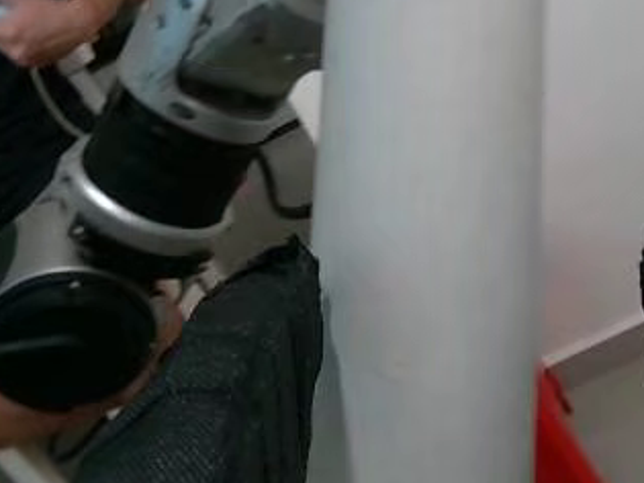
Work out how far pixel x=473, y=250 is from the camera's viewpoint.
The depth is 103 mm.
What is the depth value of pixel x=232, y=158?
It's 298 mm away.
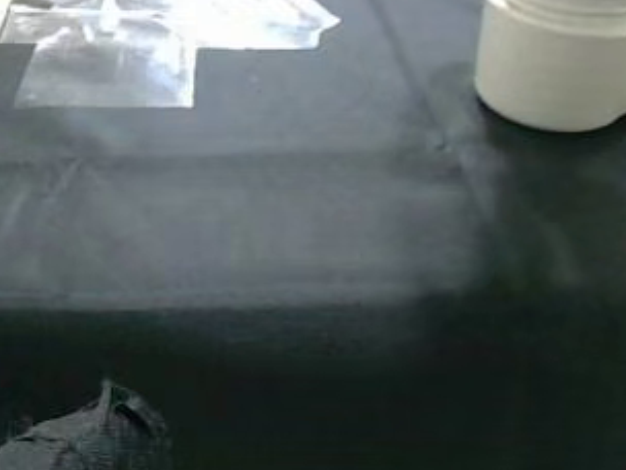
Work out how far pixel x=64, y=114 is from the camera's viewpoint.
The depth is 277 mm.
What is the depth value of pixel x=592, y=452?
It's 229 mm away.
